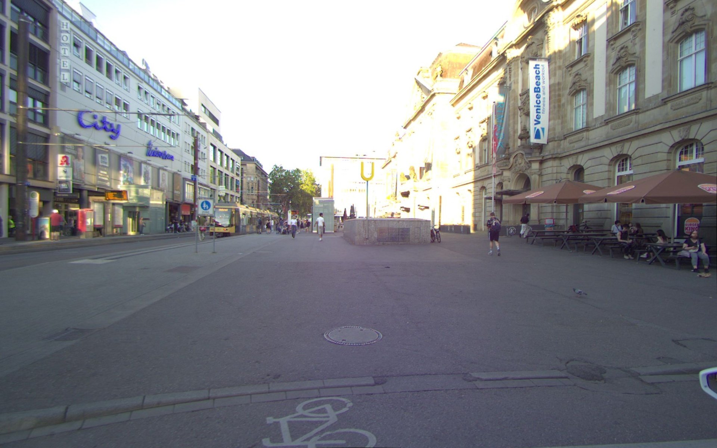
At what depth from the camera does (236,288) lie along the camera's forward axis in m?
7.58

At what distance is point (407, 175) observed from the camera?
6411 cm

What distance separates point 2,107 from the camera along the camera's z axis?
2607 centimetres

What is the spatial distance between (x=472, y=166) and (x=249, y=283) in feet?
124

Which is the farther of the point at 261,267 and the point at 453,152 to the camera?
the point at 453,152

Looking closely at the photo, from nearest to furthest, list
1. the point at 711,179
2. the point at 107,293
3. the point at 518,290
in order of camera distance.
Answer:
the point at 107,293
the point at 518,290
the point at 711,179

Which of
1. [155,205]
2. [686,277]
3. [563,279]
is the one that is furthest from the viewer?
[155,205]

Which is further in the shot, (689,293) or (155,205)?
(155,205)

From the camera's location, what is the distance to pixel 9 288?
6.99 m

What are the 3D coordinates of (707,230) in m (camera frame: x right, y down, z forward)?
(15.23, 0.16, 16.15)

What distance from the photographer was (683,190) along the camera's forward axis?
490 inches

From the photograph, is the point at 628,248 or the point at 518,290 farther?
the point at 628,248

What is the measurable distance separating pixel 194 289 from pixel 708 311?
945 cm

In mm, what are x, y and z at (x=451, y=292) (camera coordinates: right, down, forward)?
(1839, 1287, 7469)

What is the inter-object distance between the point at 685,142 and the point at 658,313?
56.0 ft

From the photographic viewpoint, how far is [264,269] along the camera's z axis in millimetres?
9948

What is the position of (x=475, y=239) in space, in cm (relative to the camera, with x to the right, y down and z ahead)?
(659, 74, 2118)

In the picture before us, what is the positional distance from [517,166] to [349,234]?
1604 centimetres

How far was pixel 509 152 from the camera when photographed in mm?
31239

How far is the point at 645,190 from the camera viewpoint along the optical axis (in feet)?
41.8

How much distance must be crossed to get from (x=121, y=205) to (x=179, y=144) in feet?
91.6

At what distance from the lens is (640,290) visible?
820cm

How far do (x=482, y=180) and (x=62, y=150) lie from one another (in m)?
39.7
